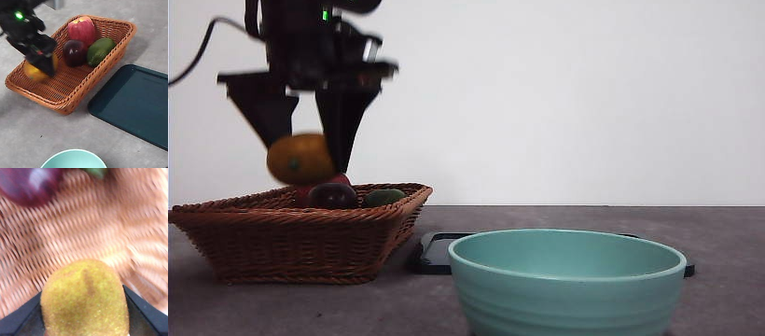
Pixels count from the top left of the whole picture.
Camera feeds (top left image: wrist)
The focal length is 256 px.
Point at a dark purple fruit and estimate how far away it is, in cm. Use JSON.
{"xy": [74, 52], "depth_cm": 58.9}
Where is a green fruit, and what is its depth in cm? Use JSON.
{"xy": [101, 50], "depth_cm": 56.7}
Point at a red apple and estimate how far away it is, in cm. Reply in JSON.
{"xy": [81, 29], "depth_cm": 61.3}
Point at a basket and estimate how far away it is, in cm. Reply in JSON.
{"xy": [64, 84], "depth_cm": 60.1}
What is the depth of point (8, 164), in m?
0.507
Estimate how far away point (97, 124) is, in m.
0.514
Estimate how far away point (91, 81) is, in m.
0.515
